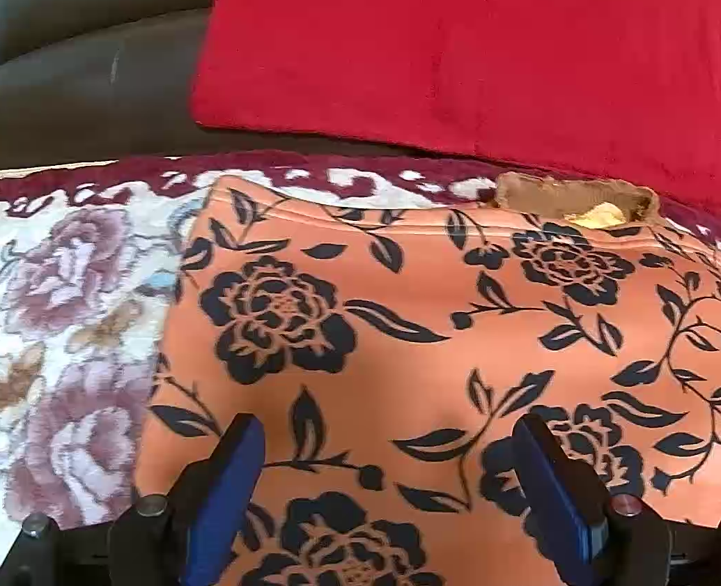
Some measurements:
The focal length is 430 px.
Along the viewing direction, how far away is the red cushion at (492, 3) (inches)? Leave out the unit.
13.1
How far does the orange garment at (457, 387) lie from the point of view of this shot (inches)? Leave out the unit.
7.4
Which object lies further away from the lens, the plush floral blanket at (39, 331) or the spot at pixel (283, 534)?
plush floral blanket at (39, 331)
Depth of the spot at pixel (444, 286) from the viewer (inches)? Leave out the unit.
9.0
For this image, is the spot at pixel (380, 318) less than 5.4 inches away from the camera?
No
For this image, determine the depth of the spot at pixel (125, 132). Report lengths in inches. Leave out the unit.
15.4
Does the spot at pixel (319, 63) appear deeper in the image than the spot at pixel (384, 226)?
Yes
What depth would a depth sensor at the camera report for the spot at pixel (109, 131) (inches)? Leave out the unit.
15.4
